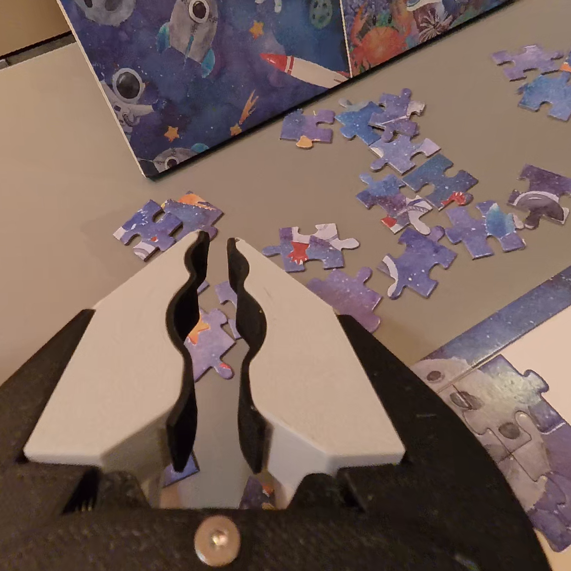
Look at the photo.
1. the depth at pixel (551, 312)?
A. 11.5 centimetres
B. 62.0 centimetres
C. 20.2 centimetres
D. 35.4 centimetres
C.
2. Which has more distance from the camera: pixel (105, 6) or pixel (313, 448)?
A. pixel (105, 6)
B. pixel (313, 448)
A.
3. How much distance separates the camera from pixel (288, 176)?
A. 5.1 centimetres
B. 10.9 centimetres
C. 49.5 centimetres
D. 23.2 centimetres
D.
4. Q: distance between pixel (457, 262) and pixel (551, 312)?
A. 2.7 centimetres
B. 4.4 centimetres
B.
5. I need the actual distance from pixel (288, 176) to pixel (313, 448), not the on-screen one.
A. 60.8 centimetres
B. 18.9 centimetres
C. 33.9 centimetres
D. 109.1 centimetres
B.
